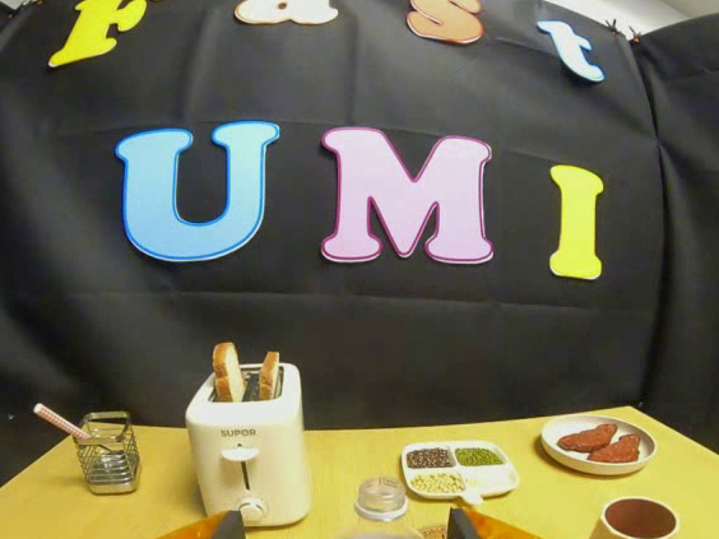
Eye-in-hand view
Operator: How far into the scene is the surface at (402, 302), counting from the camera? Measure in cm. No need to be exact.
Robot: Around 82 centimetres.
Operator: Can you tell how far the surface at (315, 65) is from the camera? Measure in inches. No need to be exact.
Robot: That's 32 inches.
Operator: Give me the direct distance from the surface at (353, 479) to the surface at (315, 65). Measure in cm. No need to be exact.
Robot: 91 centimetres
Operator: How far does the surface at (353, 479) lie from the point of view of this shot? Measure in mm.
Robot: I'd say 555 millimetres.
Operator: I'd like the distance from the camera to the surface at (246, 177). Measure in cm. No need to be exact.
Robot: It's roughly 77 centimetres from the lens.
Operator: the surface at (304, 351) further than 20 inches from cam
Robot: yes
